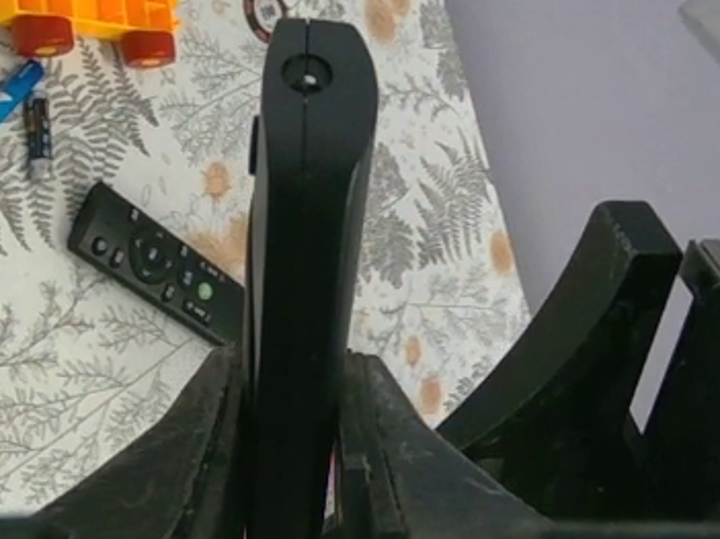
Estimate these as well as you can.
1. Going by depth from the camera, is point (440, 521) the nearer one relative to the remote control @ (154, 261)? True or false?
true
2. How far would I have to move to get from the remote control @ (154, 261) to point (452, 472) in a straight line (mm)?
~367 mm
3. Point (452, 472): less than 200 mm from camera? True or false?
true
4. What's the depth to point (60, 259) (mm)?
~411 mm
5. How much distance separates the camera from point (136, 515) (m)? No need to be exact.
~0.08 m
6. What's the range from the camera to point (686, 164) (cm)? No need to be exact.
~73 cm
